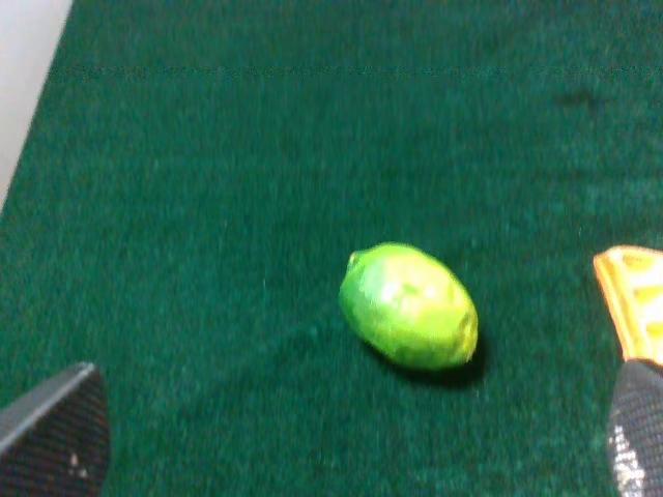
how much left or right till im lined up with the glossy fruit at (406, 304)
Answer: 3.5 cm to the right
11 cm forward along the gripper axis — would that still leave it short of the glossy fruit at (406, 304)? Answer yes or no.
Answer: yes
